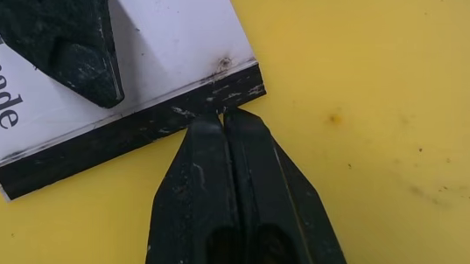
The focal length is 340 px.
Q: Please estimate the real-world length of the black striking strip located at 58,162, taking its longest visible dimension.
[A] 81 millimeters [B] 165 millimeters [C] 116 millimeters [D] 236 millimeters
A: [A]
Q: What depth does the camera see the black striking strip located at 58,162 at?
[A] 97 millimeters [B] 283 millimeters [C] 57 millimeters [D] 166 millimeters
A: [A]
